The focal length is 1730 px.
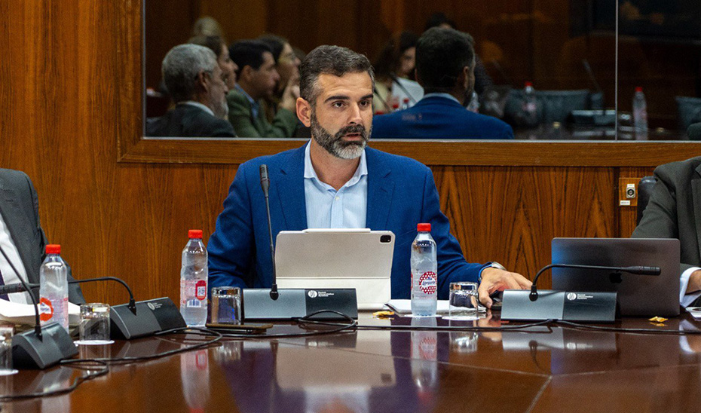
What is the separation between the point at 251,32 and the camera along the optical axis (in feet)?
28.2

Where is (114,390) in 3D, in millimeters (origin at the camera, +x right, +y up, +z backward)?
(-379, -296, -2785)

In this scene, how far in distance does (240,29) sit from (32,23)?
51.3 inches

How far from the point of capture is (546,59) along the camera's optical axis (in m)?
9.95

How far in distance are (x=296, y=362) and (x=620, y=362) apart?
607mm

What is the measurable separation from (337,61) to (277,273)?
1158 mm

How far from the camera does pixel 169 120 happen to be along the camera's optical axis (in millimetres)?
7863

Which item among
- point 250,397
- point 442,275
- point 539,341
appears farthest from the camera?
point 442,275

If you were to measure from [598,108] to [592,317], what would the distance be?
4.89 metres

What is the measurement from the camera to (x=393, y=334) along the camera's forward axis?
385cm

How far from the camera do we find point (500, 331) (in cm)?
392

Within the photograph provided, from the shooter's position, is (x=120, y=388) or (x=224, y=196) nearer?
(x=120, y=388)

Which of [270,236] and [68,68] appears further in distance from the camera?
[68,68]

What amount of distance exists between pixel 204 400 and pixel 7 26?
5226 millimetres

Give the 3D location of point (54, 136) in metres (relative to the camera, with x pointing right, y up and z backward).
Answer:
(-1.30, 0.31, -7.62)

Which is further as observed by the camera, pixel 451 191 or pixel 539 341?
pixel 451 191

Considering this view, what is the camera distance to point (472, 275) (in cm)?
495

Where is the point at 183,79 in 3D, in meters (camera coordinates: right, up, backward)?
(-0.78, 0.60, -8.12)

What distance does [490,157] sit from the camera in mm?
7668

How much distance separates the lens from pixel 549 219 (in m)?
7.72

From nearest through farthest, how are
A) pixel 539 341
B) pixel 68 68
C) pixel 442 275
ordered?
1. pixel 539 341
2. pixel 442 275
3. pixel 68 68

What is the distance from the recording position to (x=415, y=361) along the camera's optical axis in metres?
3.25

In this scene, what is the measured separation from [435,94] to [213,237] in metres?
2.87
